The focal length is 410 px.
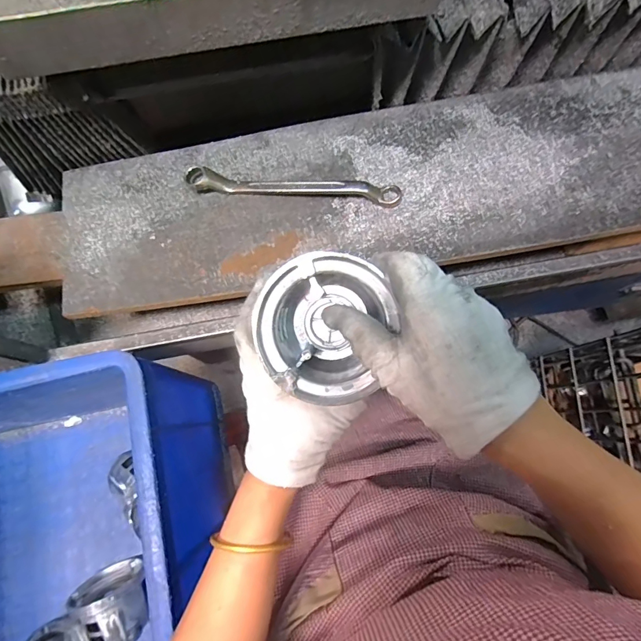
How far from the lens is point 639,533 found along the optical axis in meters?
0.228

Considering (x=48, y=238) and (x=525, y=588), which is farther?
(x=48, y=238)

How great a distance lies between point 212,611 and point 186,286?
10.55 inches

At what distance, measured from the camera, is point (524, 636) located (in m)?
0.197

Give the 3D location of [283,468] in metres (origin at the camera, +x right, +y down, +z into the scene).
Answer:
(-0.025, 0.102, 0.278)

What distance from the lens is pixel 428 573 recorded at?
12.00 inches

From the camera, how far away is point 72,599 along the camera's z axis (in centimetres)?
52.1

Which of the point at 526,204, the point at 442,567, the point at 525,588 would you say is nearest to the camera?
the point at 525,588

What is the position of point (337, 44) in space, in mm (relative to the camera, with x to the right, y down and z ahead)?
(16, -251, 368)

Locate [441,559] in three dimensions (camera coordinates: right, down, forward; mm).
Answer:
(93, 184, 311)

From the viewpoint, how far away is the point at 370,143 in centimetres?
43.1

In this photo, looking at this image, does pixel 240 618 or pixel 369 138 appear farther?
pixel 369 138

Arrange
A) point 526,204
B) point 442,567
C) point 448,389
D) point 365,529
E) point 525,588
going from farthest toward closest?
point 526,204
point 365,529
point 442,567
point 525,588
point 448,389

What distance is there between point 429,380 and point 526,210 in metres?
0.285

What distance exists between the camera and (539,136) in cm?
43.1

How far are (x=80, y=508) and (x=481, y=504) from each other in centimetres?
56.1

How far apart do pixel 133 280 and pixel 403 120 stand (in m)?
0.328

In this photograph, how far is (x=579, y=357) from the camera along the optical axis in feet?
2.585

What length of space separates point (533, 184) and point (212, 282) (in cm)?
34.1

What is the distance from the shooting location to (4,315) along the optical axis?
19.80 inches

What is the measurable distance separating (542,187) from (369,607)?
0.414m

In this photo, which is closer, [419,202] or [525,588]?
[525,588]

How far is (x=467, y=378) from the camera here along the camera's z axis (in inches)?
8.36
